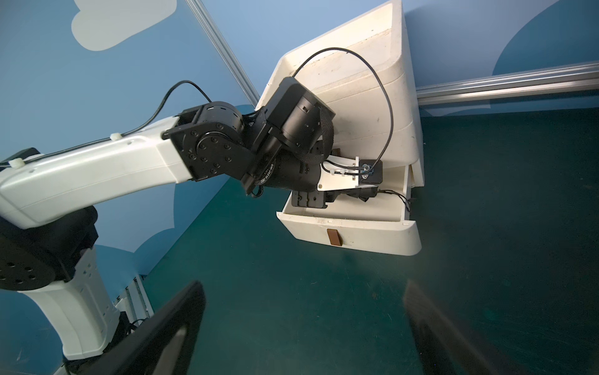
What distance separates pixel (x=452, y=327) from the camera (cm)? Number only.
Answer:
7.0
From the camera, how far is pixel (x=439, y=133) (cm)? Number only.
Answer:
50.2
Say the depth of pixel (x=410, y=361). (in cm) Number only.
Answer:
27.4
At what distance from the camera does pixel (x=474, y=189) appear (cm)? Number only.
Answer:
37.8
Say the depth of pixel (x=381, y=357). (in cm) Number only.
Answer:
29.1
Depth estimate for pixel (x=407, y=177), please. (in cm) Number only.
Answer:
37.2
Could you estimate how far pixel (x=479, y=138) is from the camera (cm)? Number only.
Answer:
44.2
